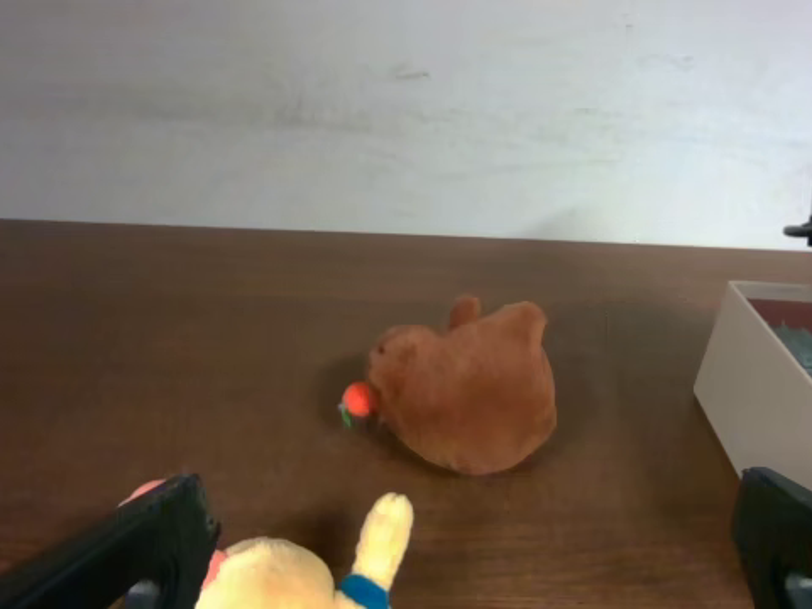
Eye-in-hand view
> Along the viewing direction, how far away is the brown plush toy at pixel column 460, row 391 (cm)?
30 cm
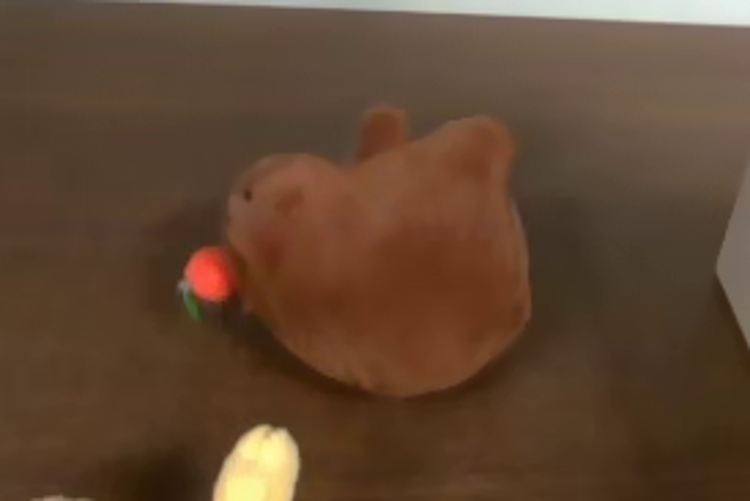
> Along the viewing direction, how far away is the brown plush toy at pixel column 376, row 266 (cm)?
30 cm
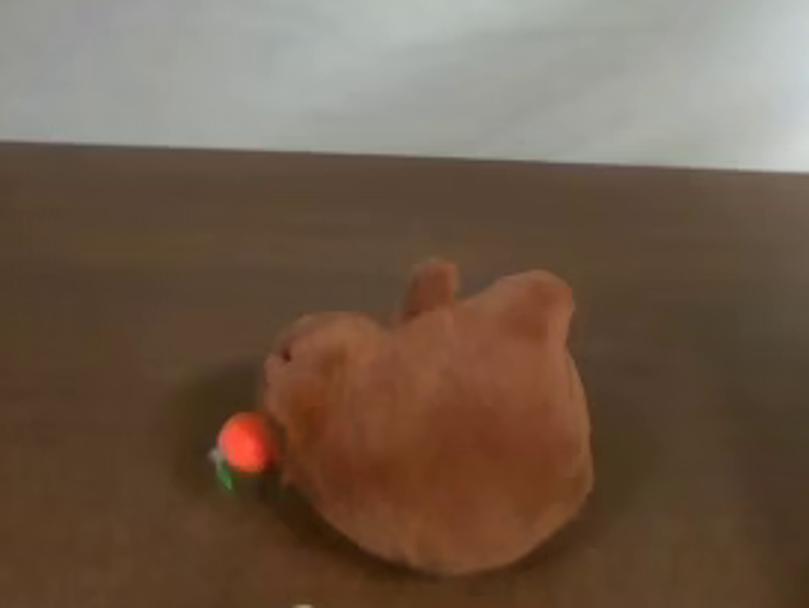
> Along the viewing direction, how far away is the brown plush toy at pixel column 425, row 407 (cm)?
30 cm
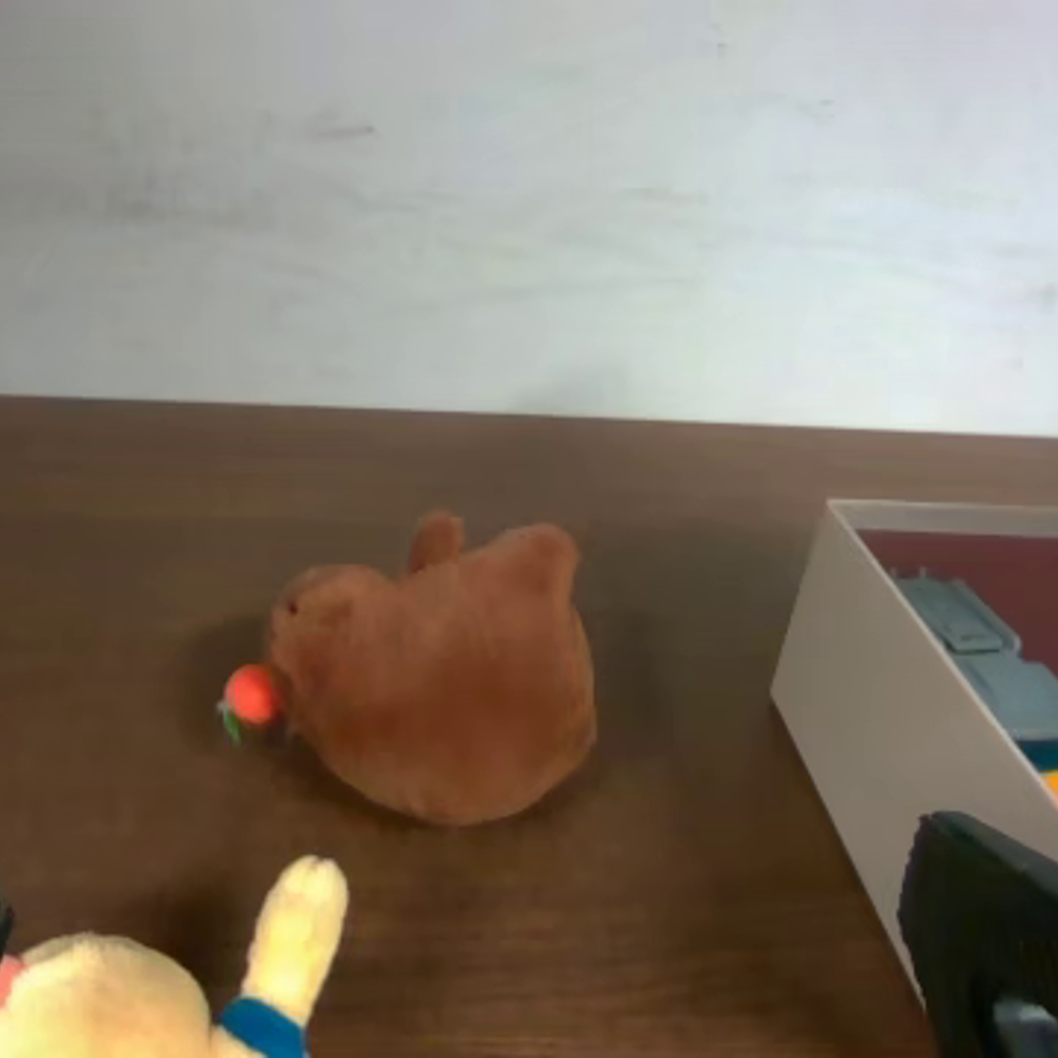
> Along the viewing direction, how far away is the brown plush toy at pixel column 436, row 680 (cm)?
30 cm
